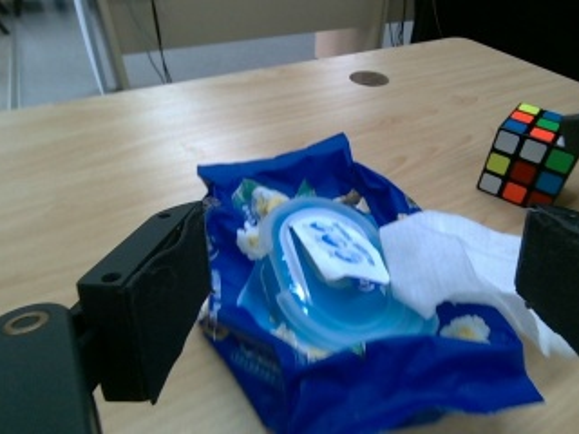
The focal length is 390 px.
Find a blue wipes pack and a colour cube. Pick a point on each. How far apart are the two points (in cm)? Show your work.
Blue wipes pack: pixel (348, 366), depth ≈ 15.2 cm
Colour cube: pixel (531, 161), depth ≈ 28.2 cm
Offset in the image plane ≈ 17.2 cm
Depth offset = 28.2 − 15.2 = 13.0 cm
Total distance = √(offset in the image plane² + depth offset²) = √(17.2² + 13.0²) = 21.6 cm
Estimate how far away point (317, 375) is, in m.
0.151
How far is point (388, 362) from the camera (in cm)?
15.7
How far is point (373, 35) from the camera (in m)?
1.859
